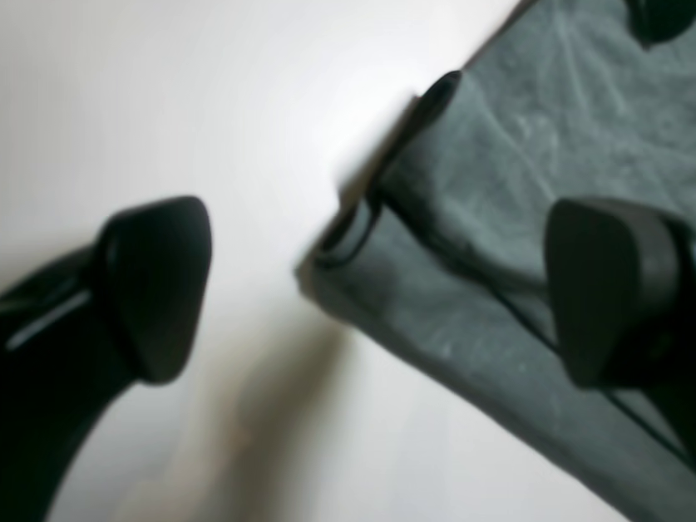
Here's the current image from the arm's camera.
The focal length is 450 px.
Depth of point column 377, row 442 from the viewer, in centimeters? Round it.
16 centimeters
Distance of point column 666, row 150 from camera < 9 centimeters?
Nope
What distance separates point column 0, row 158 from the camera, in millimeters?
123 millimeters
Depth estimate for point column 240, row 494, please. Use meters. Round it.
0.14 meters
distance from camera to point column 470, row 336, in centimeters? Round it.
17 centimeters
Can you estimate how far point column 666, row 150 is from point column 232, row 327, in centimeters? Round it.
23 centimeters
